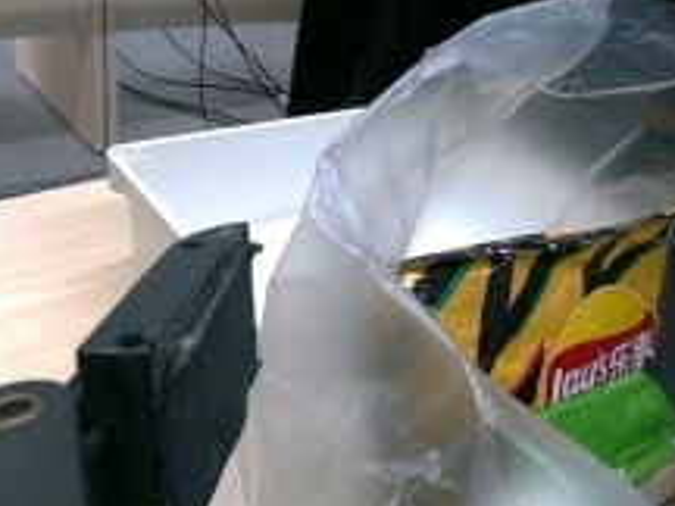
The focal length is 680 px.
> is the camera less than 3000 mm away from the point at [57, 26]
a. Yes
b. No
a.
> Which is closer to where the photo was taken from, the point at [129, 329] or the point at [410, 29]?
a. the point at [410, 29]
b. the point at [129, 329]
b.
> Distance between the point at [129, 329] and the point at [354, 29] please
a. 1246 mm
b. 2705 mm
a.
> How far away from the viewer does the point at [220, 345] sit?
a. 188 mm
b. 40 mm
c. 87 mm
c.
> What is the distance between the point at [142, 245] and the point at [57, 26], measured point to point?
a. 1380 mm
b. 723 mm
a.
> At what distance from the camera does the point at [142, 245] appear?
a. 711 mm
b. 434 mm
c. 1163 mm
b.
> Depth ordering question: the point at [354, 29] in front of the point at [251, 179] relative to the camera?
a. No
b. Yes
a.
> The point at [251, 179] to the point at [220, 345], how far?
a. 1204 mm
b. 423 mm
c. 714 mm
b.
